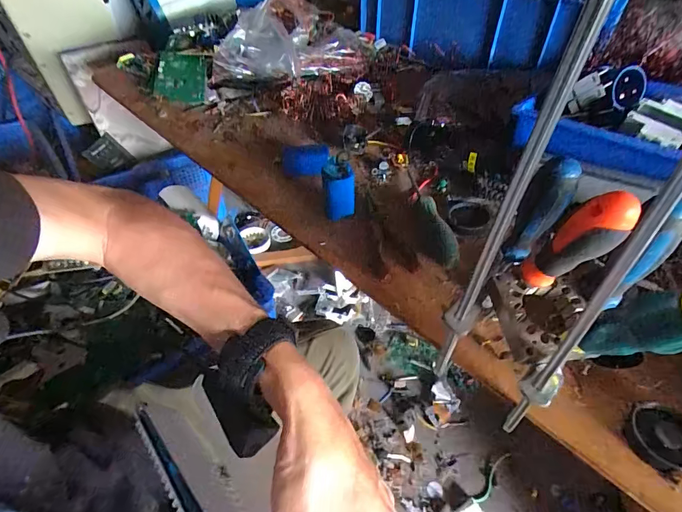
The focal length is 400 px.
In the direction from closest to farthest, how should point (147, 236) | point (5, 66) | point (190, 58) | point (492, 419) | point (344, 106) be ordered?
point (147, 236) → point (344, 106) → point (190, 58) → point (492, 419) → point (5, 66)

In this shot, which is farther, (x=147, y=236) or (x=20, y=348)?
(x=20, y=348)

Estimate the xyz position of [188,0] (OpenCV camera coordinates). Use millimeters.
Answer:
(-491, -822, 1227)

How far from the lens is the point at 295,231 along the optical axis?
1.710 ft

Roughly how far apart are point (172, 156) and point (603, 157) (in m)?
1.263

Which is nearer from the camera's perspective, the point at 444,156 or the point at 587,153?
the point at 587,153

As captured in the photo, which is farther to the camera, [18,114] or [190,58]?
[18,114]

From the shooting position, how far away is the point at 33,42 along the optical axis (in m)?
1.283

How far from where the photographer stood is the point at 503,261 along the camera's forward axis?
37.0cm

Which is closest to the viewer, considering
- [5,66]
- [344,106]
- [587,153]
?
[587,153]

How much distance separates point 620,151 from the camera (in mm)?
469

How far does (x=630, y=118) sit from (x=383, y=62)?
0.511 metres

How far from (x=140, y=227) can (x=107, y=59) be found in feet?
4.093

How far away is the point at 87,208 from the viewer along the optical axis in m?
0.319

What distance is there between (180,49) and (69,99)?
0.995 meters

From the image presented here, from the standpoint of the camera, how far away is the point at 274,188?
579mm

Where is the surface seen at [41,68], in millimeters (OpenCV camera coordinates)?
(-1066, -668, 1365)

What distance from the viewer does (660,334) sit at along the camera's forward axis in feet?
0.704

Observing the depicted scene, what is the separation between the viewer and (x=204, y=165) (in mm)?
646

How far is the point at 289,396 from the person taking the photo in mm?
256

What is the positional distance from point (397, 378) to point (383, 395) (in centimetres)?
6.5

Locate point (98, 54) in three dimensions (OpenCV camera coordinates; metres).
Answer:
(-0.795, -0.661, 1.256)

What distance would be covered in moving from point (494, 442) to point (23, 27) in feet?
6.135
